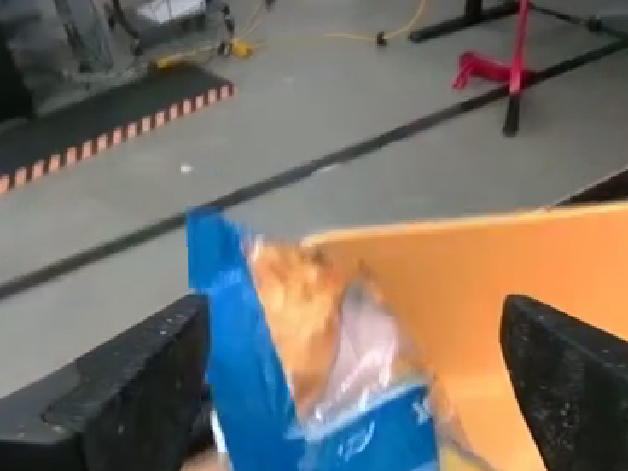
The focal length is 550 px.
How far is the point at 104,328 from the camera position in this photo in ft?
4.31

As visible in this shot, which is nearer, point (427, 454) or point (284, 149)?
point (427, 454)

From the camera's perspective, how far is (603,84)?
7.365 feet

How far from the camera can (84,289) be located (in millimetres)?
1425

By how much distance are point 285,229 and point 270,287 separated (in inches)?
58.69

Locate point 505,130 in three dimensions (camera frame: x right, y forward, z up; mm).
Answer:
(692, 1997, 380)

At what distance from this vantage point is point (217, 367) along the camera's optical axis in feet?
0.38

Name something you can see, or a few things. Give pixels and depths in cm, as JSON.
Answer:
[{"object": "blue-yellow Maruchan packet", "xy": [314, 393], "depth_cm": 11.4}]

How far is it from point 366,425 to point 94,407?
2.41 inches

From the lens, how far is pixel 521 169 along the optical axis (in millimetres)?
1809

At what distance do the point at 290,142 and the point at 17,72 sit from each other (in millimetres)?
1203

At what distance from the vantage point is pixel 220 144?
198.3 cm

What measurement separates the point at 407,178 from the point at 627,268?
1.61m

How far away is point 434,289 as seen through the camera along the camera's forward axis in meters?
0.20

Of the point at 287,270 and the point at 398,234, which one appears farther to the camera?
the point at 398,234

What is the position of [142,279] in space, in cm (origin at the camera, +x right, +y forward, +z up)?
(-45.1, 144.5, -11.4)

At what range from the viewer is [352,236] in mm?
190

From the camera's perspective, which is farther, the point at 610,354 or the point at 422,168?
the point at 422,168
